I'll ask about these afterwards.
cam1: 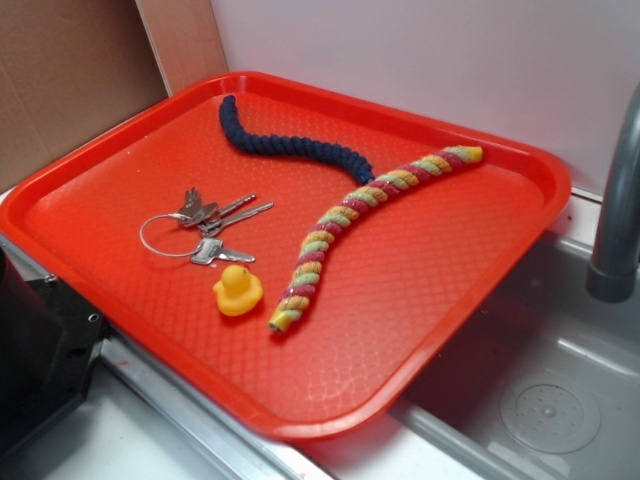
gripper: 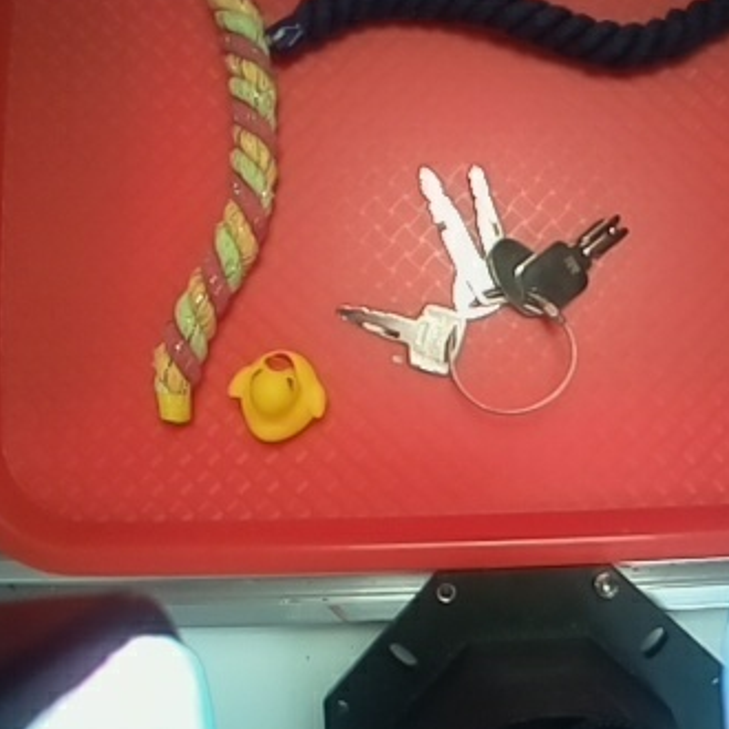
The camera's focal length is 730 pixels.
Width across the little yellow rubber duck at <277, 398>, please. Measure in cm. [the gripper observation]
3.3 cm
